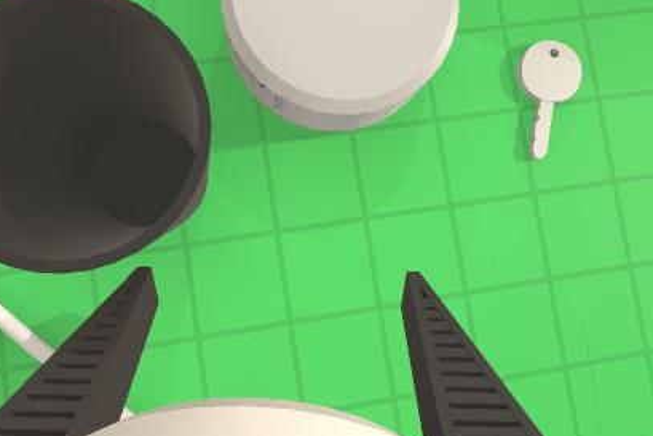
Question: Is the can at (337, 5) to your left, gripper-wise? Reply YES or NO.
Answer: NO.

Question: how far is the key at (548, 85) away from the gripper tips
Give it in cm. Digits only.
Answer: 14.3

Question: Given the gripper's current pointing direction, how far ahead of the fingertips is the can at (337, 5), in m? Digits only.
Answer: 0.067

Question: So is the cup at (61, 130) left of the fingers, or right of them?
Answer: left

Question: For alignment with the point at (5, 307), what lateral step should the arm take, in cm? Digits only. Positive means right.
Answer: -10.5

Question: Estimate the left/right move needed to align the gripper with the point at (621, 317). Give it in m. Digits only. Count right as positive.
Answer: 0.139

